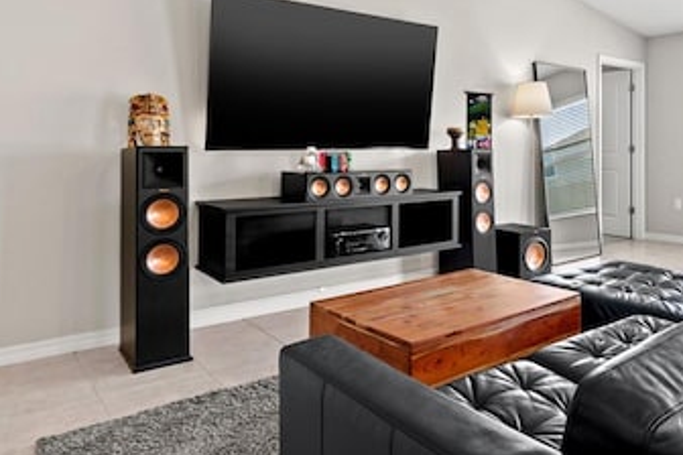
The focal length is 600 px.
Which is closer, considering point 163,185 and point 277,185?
point 163,185

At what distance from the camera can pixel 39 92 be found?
336 cm

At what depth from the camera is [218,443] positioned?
2.34m

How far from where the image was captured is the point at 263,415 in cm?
254

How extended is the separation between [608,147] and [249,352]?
5020mm

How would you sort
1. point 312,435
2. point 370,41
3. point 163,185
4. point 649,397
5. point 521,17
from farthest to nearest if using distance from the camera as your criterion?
point 521,17, point 370,41, point 163,185, point 312,435, point 649,397

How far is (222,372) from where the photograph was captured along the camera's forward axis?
3109 mm

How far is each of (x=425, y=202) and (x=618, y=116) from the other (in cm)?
346

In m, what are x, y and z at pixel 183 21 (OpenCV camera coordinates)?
(-0.91, -1.24, 3.67)

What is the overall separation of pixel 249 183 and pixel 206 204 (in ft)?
1.28

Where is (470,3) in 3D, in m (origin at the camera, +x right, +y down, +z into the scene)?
(1.07, -1.87, 4.70)

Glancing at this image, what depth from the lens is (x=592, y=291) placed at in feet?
8.69

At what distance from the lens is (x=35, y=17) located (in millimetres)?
3309

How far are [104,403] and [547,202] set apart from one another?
3.88 metres

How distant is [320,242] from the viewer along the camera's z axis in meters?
3.80

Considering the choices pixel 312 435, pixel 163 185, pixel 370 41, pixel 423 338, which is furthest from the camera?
pixel 370 41

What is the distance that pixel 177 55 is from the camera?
3.69 meters

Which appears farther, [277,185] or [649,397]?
[277,185]

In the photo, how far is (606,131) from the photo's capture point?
652 centimetres

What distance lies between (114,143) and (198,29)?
2.72ft

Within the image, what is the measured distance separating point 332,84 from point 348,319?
2044 millimetres

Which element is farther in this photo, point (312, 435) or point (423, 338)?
point (423, 338)

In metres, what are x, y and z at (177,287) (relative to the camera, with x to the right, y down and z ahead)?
(-0.79, 0.28, 3.25)
